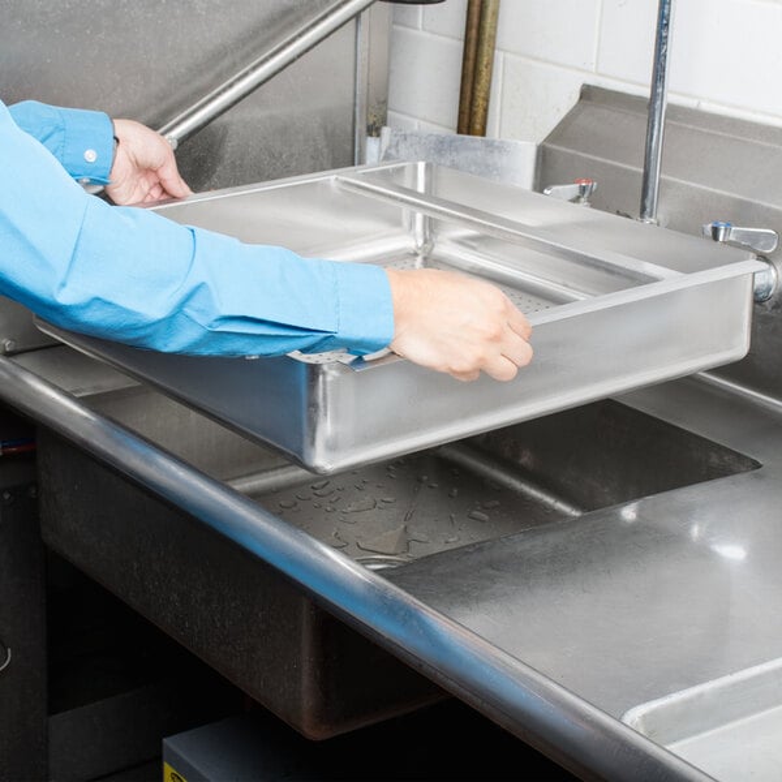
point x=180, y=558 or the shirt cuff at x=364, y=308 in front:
The shirt cuff at x=364, y=308.
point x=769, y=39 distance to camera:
253 cm.
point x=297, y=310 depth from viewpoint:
202 cm.
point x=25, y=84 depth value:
266 cm.
